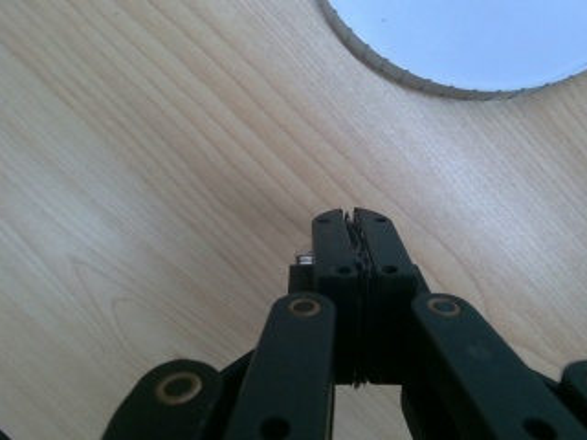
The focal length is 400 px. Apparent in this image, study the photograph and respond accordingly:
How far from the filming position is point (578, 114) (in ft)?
0.573

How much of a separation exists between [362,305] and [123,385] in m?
0.179

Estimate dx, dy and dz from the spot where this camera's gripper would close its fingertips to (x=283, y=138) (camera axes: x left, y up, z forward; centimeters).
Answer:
(1.9, 4.5, 7.8)

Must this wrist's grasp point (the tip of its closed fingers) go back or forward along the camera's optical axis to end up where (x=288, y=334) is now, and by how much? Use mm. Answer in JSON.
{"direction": "back", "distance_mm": 47}

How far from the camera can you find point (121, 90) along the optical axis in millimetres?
196

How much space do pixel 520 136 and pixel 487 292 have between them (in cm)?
7.5

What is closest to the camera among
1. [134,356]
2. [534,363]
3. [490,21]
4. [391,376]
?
[391,376]

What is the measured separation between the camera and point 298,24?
18.4 cm

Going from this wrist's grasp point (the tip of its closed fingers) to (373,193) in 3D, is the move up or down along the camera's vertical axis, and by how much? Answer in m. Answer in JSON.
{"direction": "up", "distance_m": 0.019}

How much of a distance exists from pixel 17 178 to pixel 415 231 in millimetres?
199

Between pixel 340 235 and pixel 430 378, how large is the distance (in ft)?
0.150

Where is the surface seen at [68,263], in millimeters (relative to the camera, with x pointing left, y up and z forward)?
(114, -22, 208)

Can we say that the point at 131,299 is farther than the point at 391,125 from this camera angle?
Yes

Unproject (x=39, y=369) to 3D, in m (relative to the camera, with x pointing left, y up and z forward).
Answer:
(0.133, -0.079, 0.216)

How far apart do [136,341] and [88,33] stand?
15.3 centimetres

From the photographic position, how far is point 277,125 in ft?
0.621

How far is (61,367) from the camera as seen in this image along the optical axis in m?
0.215

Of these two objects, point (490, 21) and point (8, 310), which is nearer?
point (490, 21)

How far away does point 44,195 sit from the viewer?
0.205 m

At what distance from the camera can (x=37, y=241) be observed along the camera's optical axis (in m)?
0.208

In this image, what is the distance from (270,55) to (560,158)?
0.143m

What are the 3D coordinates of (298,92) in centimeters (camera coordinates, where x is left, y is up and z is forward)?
(-0.2, 6.0, 18.7)

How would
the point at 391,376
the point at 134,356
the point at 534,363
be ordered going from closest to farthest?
1. the point at 391,376
2. the point at 534,363
3. the point at 134,356

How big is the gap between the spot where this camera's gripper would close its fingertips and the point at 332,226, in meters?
0.006

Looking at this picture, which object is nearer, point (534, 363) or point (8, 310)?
point (534, 363)

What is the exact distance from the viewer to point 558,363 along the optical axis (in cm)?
18.7

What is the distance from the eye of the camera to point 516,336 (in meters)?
0.188
